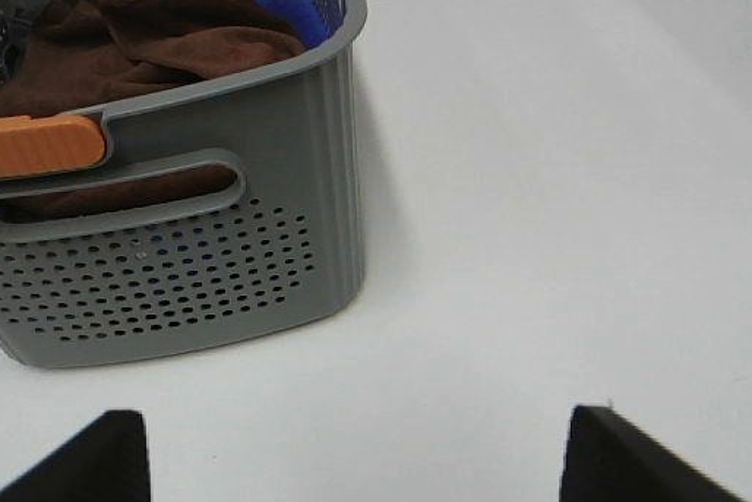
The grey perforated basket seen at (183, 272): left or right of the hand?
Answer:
left
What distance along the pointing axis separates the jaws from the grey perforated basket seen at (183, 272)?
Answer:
about 25.3 cm
